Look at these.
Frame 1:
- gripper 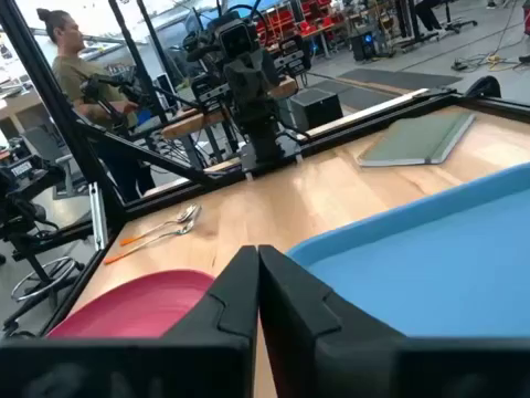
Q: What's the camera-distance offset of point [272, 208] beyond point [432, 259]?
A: 23.3cm
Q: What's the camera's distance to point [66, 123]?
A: 70.1cm
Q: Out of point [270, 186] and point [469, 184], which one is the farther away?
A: point [270, 186]
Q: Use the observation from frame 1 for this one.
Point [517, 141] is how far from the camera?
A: 51.3cm
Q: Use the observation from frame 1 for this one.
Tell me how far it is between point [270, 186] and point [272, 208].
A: 9.8cm
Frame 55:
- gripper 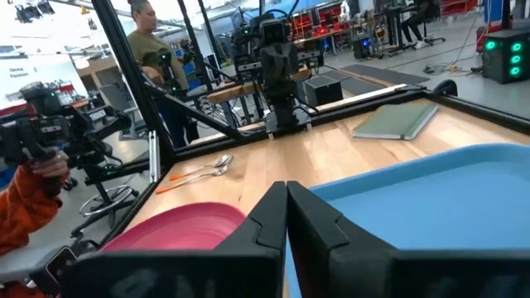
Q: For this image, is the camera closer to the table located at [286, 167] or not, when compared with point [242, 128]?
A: yes
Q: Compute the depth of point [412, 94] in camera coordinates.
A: 71.9cm
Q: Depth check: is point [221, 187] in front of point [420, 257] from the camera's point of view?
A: no
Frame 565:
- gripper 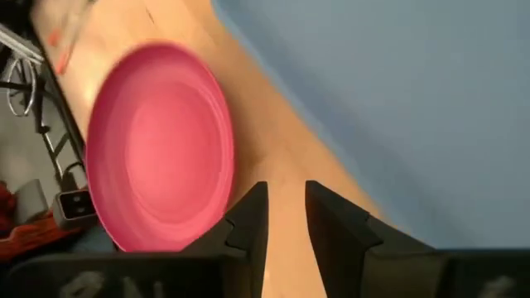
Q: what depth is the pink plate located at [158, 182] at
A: 33.3cm
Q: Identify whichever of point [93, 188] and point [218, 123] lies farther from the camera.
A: point [93, 188]
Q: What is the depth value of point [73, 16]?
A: 46.2cm
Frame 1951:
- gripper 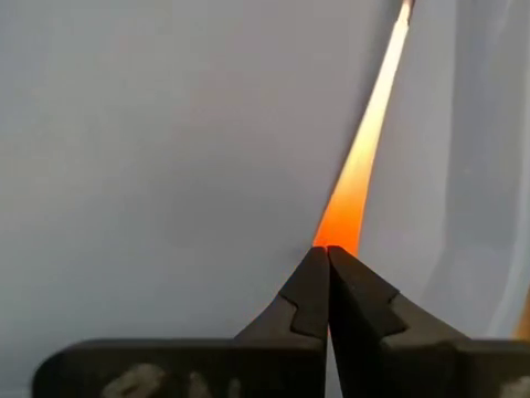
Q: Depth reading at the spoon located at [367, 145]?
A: 12.2cm
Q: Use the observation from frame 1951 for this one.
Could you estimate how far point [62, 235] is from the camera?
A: 10.5cm
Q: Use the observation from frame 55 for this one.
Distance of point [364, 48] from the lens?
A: 479.8cm
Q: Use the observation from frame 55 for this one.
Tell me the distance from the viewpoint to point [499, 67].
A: 283.8cm
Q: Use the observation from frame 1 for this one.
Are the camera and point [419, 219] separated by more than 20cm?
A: yes
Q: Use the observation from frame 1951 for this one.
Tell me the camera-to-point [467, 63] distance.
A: 12.5cm
